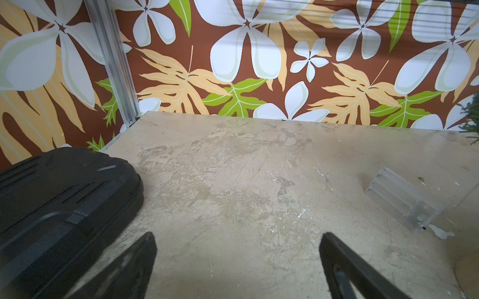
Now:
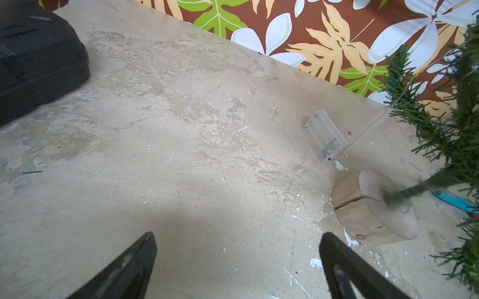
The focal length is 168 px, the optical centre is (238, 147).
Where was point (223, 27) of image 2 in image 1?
[245, 109]
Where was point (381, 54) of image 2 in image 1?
[409, 86]
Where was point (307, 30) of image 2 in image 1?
[324, 88]
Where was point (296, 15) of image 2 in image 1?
[310, 80]
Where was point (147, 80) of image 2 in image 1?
[193, 185]
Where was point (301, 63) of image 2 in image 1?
[327, 116]
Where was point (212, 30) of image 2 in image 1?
[235, 114]
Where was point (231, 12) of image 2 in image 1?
[250, 95]
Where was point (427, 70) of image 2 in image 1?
[471, 84]
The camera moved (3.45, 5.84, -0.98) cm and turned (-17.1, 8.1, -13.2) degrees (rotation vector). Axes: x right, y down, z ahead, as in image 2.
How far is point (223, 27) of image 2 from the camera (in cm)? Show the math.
Match in image 1: (245, 109)
Lens distortion: small, but non-square pixels can throw off triangulation
Depth by eye ≈ 46.1 cm
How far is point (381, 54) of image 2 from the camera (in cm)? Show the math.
Match in image 1: (409, 86)
Lens distortion: small, but non-square pixels can throw off triangulation
Depth by eye ≈ 48.8 cm
